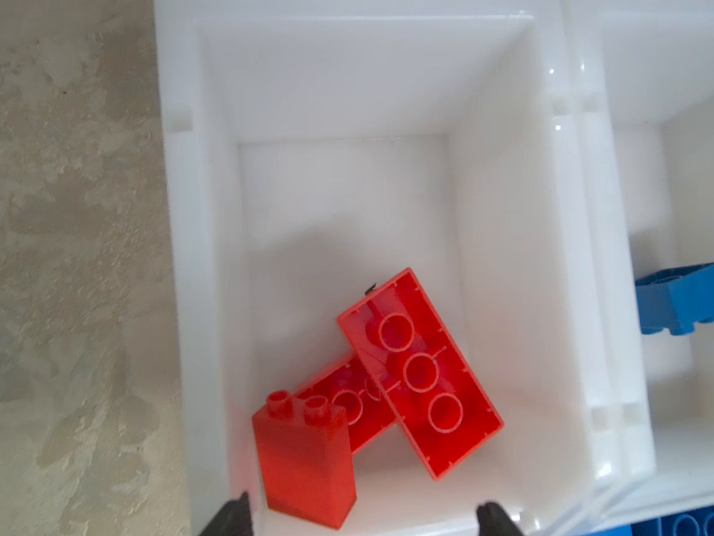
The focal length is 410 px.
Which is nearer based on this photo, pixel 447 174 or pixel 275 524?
pixel 275 524

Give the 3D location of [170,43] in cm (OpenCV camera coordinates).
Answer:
(-4.9, -5.6, 11.5)

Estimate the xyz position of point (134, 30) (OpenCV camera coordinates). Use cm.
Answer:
(-10.0, -10.0, 19.6)

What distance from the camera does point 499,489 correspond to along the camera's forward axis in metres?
0.152

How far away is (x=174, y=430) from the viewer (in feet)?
0.575

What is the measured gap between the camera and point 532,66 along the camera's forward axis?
13.0 centimetres

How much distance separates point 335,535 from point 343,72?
15.0cm

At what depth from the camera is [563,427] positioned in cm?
12.8

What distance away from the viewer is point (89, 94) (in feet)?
0.623

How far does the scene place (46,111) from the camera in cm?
18.7

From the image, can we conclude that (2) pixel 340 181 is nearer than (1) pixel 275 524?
No

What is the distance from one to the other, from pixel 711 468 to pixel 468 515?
0.345ft

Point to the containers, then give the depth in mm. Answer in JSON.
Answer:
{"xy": [566, 130], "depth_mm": 126}

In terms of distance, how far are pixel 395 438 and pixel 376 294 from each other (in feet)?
0.250

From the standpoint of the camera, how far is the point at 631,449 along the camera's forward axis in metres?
0.116

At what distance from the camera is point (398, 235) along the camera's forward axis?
7.65 inches

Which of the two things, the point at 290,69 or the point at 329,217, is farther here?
the point at 329,217

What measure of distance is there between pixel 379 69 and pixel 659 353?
0.616 ft

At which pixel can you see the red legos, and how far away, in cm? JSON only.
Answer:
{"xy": [417, 374], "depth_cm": 14.7}
